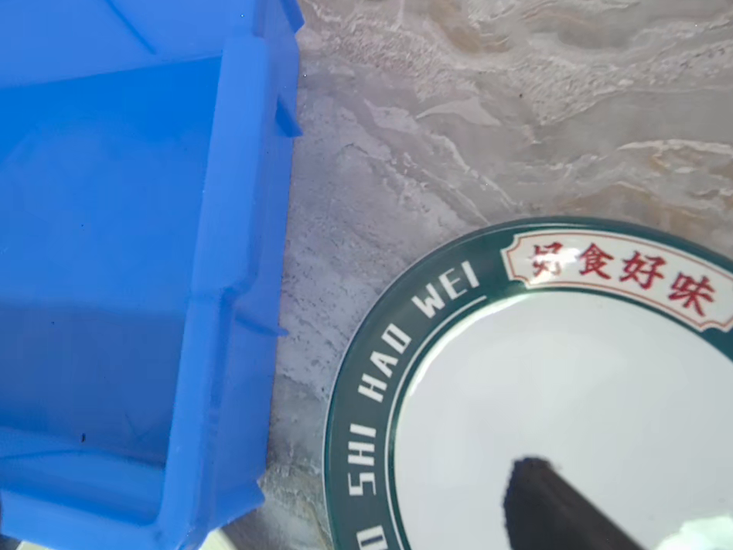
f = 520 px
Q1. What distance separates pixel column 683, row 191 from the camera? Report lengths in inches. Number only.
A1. 9.6

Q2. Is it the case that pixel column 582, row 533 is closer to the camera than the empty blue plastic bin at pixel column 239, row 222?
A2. yes

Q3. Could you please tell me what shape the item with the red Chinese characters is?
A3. It is round, though part of it is cut off by the edge of the photo.

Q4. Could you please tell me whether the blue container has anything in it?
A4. The part of it in view looks empty, apart from a tiny dark speck.

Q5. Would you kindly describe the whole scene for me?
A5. A blue plastic bin sits on the left and a white plate with a dark green rim sits at the lower right, both on a grey and brown marble-patterned surface. The plate's rim carries white lettering and a label with red Chinese characters. A dark, blurry object pokes into view at the bottom edge.

